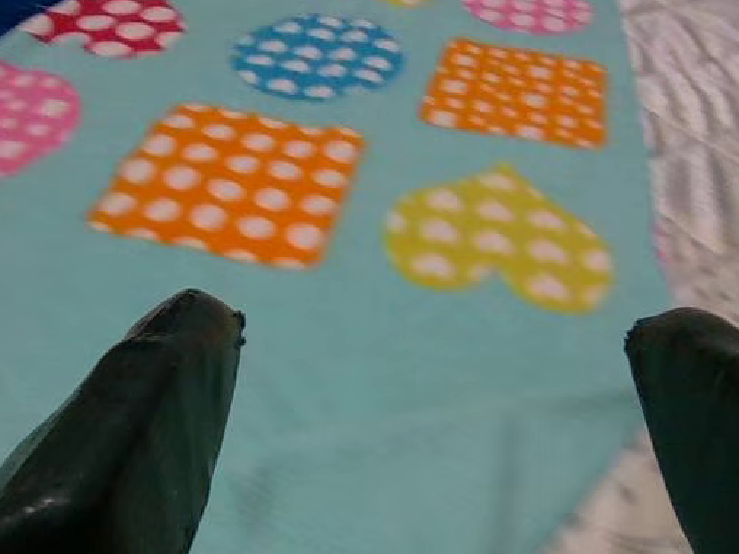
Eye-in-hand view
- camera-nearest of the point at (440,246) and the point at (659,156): point at (440,246)
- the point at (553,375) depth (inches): 11.1
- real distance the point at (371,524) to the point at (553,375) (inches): 4.6
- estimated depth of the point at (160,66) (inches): 18.4
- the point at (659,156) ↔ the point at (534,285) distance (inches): 7.2
